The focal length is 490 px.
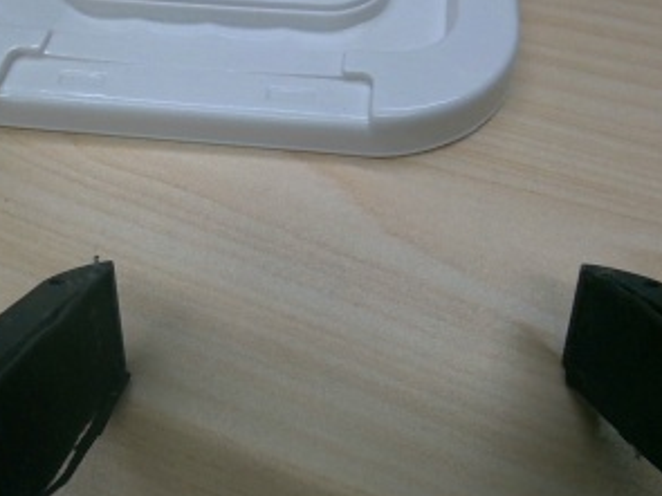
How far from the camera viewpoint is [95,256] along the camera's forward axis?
0.353 feet

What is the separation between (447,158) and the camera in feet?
0.41

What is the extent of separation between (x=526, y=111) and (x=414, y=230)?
0.165 feet

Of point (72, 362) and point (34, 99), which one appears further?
point (34, 99)

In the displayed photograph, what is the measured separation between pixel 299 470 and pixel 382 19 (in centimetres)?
11.9

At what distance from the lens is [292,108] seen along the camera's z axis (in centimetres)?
11.7

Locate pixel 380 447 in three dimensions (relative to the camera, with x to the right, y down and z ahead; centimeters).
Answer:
(0.9, 3.8, 9.2)

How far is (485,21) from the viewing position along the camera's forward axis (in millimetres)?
132

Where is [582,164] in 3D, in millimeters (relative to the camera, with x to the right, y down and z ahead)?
(63, -21, 127)

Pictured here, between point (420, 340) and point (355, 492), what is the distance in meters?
0.03

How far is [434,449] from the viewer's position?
0.304ft

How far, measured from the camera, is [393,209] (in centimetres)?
11.8

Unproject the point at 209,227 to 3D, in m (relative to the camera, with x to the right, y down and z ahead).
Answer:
(-0.028, -0.005, 0.113)

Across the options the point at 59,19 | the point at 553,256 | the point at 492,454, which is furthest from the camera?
the point at 59,19

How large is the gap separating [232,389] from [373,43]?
0.10 meters

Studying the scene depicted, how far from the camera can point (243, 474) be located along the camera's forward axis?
0.290 ft

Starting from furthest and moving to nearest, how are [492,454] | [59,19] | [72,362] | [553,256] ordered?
[59,19] > [553,256] > [492,454] > [72,362]

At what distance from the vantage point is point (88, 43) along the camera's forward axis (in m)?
0.13

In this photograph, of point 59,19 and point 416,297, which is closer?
point 416,297

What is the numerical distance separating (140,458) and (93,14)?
120 mm

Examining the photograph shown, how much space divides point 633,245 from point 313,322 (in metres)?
0.08

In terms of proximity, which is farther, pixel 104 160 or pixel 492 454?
pixel 104 160

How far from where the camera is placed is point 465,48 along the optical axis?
0.13 meters
